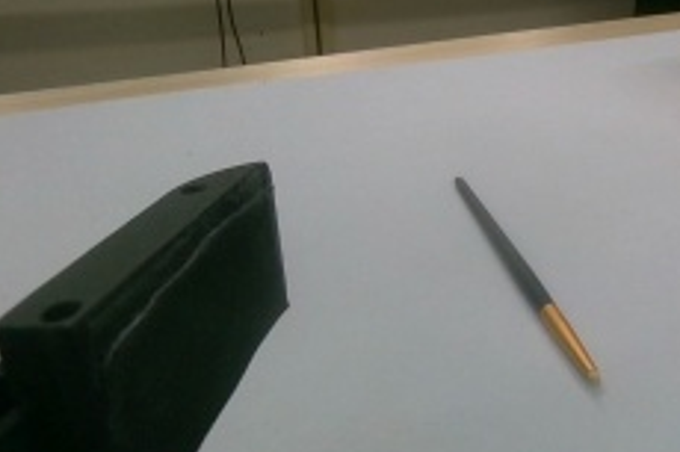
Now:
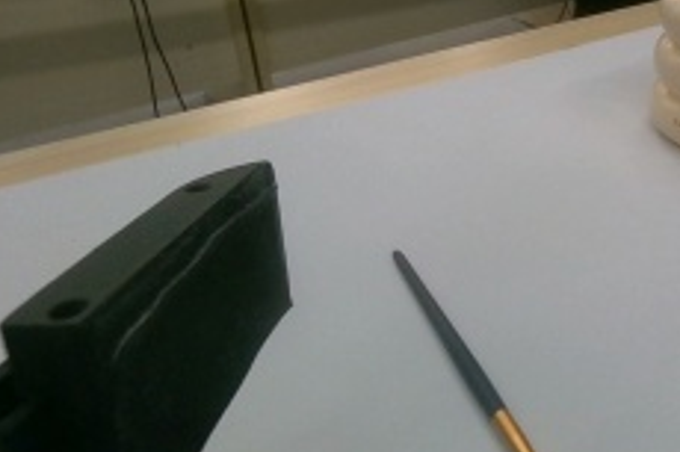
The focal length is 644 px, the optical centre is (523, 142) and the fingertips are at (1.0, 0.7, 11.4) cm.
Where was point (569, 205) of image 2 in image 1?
[621, 160]
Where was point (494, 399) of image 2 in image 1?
[542, 295]
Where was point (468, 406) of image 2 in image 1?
[517, 303]
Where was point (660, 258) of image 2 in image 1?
out of view
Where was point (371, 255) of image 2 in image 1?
[432, 180]
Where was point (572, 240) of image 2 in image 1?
[622, 188]
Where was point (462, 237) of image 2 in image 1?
[518, 174]
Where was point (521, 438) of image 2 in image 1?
[567, 327]
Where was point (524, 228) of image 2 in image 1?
[578, 174]
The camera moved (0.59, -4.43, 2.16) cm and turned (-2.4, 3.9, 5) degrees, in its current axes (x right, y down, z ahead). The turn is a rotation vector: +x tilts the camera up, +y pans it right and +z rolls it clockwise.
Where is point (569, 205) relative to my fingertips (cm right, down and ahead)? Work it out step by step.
In image 1: (621, 160)
Lens distortion: small
Without the rotation = (621, 160) rotated by (2.4, -3.9, -5) degrees = (577, 126)
Disparity in y = 126 − 205 = -79 px
Pixels from centre = 126 − 142 = -16 px
Depth = (focal length × move down − pixels from centre × move ahead) / disparity = (644 × (-4.43) − (-16) × 2.16) / (-79) = (-2852.92 − (-34.56)) / (-79) = -2818.36 / (-79) = 35.7 cm
Right of the camera = (x − centre x) × depth / focal length = (569 − 523) × 35.7 / 644 = 2.6 cm
Down from the camera = (y − centre y) × depth / focal length = (205 − 142) × 35.7 / 644 = 3.5 cm
From the fingertips = (right, down, depth) − fingertips = (2.6, 3.5, 35.7) − (1.0, 0.7, 11.4) = (1.6, 2.8, 24.3) cm
If I closed now, would that point be between the fingertips? no
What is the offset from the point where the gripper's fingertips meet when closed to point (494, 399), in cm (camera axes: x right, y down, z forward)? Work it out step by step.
In image 1: (542, 295)
Lens distortion: small
Without the rotation = (542, 295) rotated by (2.4, -3.9, -5) degrees = (510, 266)
Disparity in y = 266 − 399 = -133 px
Pixels from centre = 266 − 142 = 124 px
Depth = (focal length × move down − pixels from centre × move ahead) / disparity = (644 × (-4.43) − 124 × 2.16) / (-133) = (-2852.92 − 267.84) / (-133) = -3120.76 / (-133) = 23.5 cm
Right of the camera = (x − centre x) × depth / focal length = (494 − 523) × 23.5 / 644 = -1.1 cm
Down from the camera = (y − centre y) × depth / focal length = (399 − 142) × 23.5 / 644 = 9.4 cm
From the fingertips = (right, down, depth) − fingertips = (-1.1, 9.4, 23.5) − (1.0, 0.7, 11.4) = (-2.1, 8.7, 12.1) cm
If I closed now, would that point be between the fingertips? no
